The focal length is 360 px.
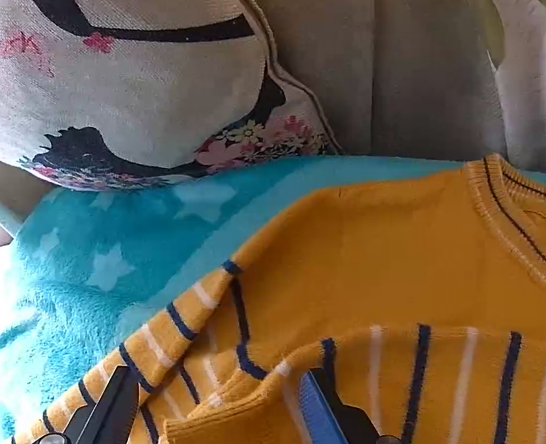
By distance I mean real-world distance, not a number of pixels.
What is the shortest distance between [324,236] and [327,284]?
0.091 ft

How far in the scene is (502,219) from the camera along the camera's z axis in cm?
16.2

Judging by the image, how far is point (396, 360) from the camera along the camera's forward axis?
5.41 inches

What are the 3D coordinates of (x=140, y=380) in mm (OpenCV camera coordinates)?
(-74, 90, 177)

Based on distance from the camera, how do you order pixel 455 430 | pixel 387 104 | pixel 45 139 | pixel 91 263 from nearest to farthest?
pixel 455 430
pixel 45 139
pixel 387 104
pixel 91 263

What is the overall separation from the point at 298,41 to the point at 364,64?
0.048 m

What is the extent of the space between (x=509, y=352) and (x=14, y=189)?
600 millimetres

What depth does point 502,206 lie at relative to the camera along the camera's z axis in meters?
0.166

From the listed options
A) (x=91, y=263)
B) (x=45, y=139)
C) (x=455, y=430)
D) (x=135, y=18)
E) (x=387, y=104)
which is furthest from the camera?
(x=91, y=263)

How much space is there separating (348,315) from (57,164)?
246 mm

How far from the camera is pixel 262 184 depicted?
26.1cm

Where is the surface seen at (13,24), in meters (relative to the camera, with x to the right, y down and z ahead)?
(-0.117, -0.105, 0.118)

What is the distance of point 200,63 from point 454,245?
6.22 inches

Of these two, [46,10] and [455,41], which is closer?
[46,10]

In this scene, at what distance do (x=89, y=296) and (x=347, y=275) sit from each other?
7.78 inches

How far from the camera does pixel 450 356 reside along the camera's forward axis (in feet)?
0.435

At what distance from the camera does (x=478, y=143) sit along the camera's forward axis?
222 millimetres

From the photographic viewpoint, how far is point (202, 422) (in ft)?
0.398

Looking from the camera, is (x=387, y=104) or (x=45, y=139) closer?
(x=45, y=139)

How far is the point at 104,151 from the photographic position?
0.229 meters

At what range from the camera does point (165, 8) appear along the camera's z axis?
13.4 cm

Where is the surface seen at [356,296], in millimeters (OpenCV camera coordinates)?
(42, 35, 170)
